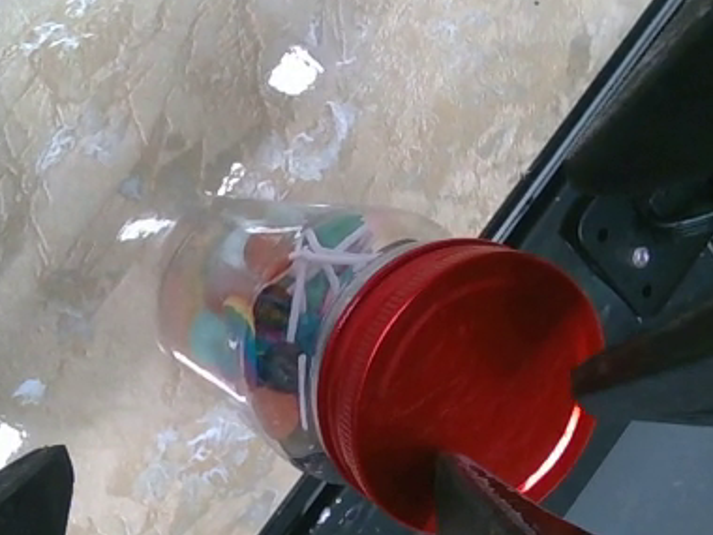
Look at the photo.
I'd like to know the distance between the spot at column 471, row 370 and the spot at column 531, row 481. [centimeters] 3.2 cm
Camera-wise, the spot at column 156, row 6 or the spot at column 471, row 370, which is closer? The spot at column 471, row 370
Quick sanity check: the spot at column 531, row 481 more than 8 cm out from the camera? Yep
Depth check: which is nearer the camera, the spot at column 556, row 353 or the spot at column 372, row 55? The spot at column 556, row 353
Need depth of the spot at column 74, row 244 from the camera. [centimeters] 23.8 cm
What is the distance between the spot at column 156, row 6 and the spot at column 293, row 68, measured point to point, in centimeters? 5.2 cm
